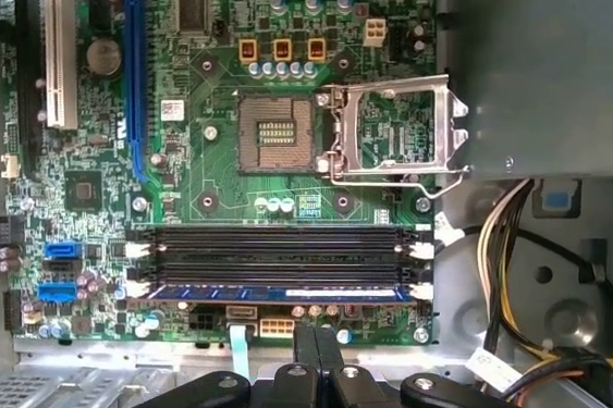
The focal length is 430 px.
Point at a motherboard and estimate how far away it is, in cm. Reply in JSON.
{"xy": [208, 106], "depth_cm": 23.9}
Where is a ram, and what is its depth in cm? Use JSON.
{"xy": [278, 293], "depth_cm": 21.9}
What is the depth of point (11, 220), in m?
0.240
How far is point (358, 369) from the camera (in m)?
0.118
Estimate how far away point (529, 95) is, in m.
0.150
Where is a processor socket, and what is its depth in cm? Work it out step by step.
Location: (278, 133)
Edges: (275, 98), (275, 172)
Span in pixels = 172 - 98 = 74 px
Real span ≈ 4.0 cm
Distance from the camera = focal length × real span / span in pixels = 430 × 4.0 / 74 = 23.2 cm
